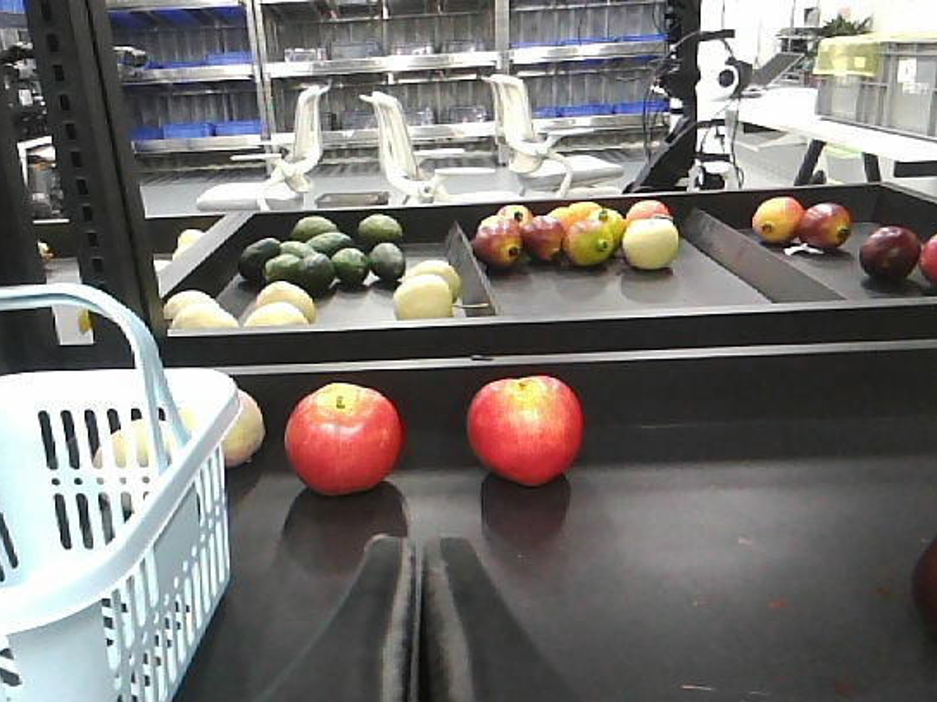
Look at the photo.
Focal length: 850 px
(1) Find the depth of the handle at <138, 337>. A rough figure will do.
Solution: 43 cm
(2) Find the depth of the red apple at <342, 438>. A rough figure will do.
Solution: 68 cm
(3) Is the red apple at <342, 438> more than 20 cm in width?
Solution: No
